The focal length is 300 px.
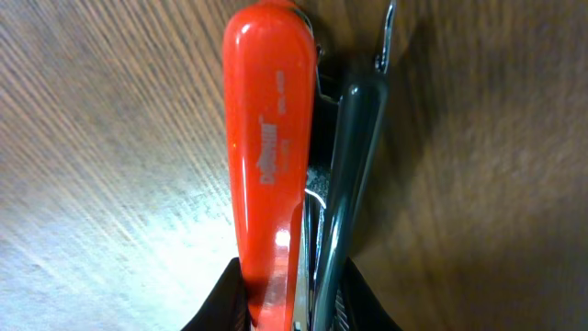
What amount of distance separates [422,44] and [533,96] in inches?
1.28

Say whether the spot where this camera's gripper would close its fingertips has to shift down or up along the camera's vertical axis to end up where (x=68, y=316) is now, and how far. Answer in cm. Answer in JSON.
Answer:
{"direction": "down", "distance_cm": 2.7}

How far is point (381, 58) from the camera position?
6.7 centimetres

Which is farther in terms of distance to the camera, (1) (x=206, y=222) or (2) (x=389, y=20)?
(1) (x=206, y=222)

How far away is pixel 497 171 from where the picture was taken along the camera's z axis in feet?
0.276

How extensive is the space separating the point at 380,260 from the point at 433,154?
0.140 feet

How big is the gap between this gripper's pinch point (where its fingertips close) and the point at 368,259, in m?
0.028

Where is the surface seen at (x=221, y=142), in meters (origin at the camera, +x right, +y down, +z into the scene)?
(-0.019, -0.006, 0.079)

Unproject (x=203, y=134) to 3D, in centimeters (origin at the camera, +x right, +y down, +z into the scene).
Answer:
(-2.4, -0.8, 7.7)

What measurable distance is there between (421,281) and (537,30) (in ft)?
0.279

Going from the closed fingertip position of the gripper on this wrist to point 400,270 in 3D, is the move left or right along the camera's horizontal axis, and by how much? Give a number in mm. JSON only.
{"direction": "right", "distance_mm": 38}

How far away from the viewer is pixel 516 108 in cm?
7.4

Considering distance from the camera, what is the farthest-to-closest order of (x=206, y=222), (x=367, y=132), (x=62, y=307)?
(x=62, y=307) > (x=206, y=222) > (x=367, y=132)

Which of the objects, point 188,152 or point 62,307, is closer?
point 188,152

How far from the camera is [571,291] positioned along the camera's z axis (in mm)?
113

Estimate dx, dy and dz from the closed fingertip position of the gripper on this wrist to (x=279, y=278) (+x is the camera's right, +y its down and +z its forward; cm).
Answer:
(-0.3, -0.5, -2.0)

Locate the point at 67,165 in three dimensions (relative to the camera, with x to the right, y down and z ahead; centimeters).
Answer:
(-6.3, 0.0, 8.2)

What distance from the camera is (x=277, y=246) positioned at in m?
0.070

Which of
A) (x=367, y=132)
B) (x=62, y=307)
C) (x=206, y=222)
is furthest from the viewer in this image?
(x=62, y=307)

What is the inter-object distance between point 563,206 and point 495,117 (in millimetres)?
43

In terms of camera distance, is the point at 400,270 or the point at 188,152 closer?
the point at 188,152

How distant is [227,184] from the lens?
0.281 ft

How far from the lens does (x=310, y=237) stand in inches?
3.11

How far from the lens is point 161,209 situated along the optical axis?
90 mm

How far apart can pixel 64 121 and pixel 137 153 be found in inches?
0.73

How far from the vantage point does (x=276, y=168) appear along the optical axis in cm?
6.0

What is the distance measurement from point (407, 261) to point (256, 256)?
59 millimetres
